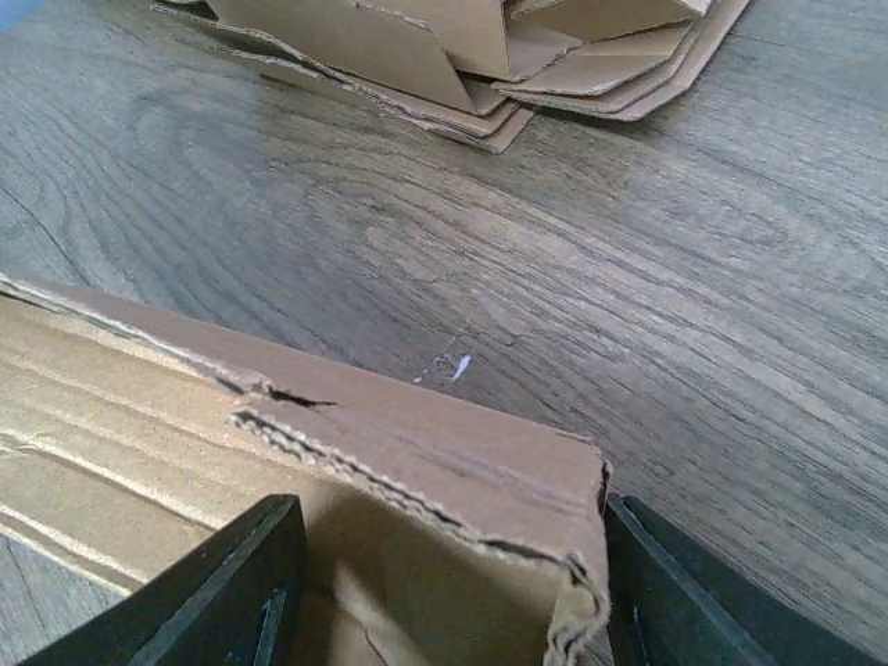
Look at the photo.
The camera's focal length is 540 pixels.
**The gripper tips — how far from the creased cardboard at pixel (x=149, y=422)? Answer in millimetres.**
I'd put it at 66 mm.

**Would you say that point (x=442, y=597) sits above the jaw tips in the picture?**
No.

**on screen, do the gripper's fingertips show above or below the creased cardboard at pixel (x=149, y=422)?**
In the image, the gripper's fingertips are below the creased cardboard at pixel (x=149, y=422).

